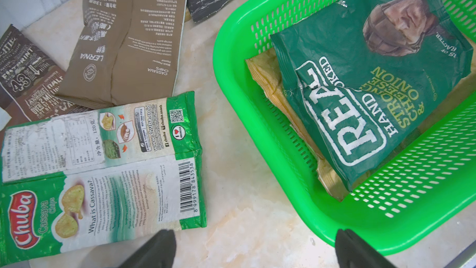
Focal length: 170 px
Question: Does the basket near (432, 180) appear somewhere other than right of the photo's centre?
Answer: no

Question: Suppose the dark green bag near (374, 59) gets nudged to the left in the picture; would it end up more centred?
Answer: yes

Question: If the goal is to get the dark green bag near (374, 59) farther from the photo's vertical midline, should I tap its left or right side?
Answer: left

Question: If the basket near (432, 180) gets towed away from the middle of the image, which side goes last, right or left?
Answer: left

